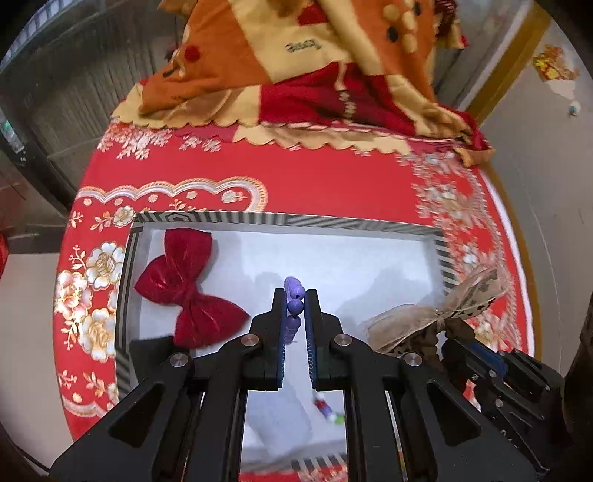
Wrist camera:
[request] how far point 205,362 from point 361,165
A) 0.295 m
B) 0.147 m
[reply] A
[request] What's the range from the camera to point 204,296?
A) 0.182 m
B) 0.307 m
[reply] A
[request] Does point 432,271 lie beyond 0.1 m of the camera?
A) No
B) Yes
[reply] B
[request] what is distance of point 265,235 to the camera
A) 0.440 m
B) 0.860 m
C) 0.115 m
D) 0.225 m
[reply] D
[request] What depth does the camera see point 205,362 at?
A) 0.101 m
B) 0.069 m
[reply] B
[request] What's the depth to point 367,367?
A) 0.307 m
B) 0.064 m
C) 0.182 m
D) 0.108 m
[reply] B
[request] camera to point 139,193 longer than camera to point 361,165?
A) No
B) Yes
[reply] A
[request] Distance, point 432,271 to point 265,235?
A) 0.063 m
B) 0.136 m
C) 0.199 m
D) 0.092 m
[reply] C
